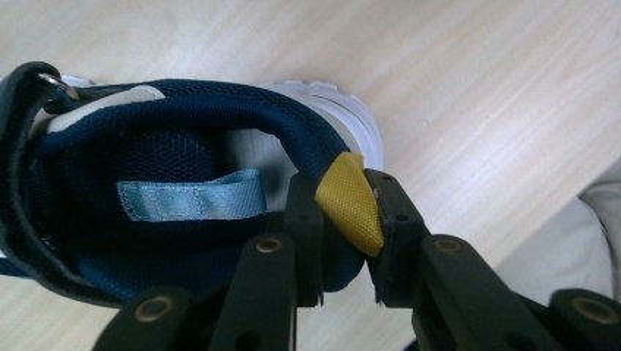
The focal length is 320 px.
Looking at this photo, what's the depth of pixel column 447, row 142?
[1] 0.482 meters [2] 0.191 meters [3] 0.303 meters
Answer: 2
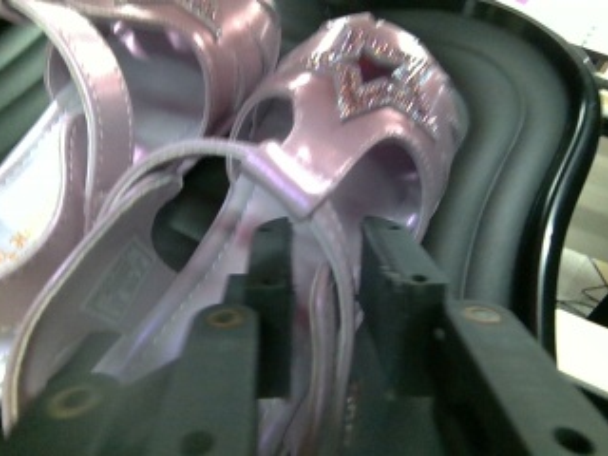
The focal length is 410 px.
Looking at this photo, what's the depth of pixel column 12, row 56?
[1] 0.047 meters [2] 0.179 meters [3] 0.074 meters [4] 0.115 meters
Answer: 2
